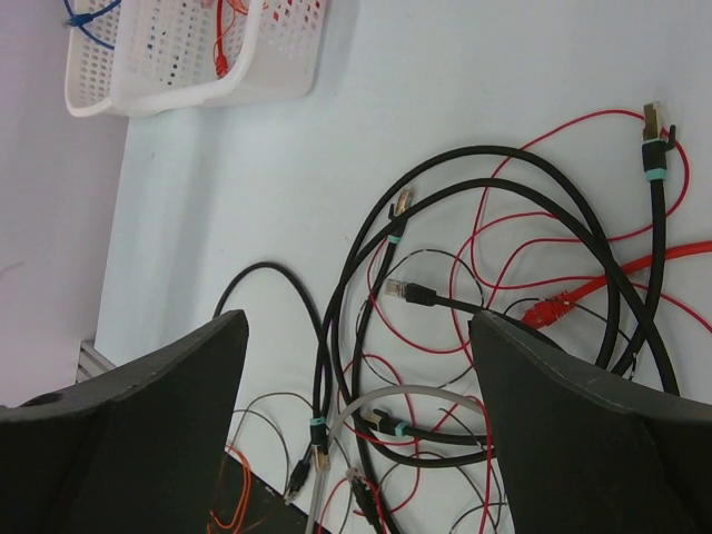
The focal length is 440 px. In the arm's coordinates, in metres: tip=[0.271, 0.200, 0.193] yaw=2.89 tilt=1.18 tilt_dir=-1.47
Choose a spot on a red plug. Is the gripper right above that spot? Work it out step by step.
Red plug: pixel (545, 312)
Going straight down, the gripper lands at: (533, 327)
Offset right in the picture: about 0.012 m
Offset up in the picture: about 0.009 m
Picture right, in the arm's axes = (cos(yaw), sin(yaw)) = (cos(2.89), sin(2.89)) = (-0.969, 0.249)
Picture up, in the arm's axes = (-sin(yaw), cos(yaw)) = (-0.249, -0.969)
Move = offset right * picture right + offset up * picture up = 0.012 * (-0.969, 0.249) + 0.009 * (-0.249, -0.969) = (-0.014, -0.006) m
Target = tip + move = (0.271, 0.200) + (-0.014, -0.006) = (0.257, 0.194) m
Length of the move = sqrt((-0.014)^2 + (-0.006)^2) = 0.015 m
Lined up (within 0.02 m)? 0.015 < 0.02, so yes
